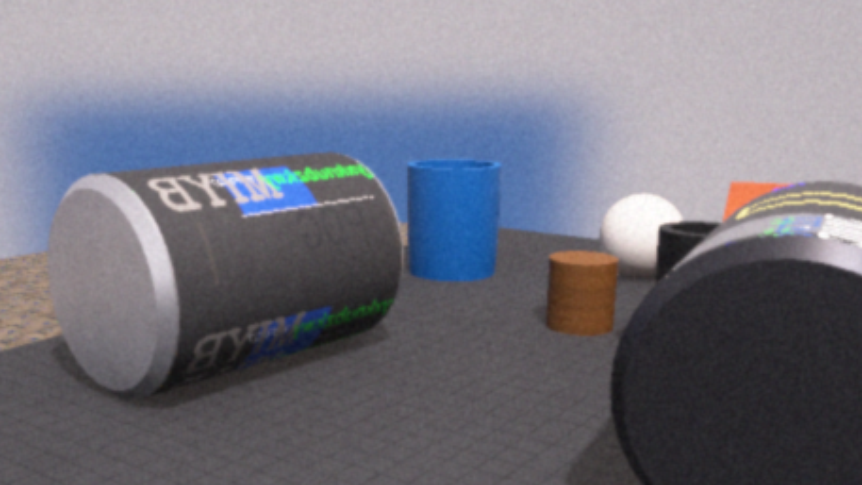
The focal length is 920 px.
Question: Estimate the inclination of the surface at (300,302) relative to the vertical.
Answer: roughly 12°

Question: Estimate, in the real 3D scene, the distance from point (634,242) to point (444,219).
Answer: roughly 95 mm

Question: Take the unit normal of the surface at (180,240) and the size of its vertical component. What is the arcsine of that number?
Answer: roughly 32°

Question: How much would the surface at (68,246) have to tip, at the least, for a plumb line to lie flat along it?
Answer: roughly 0°

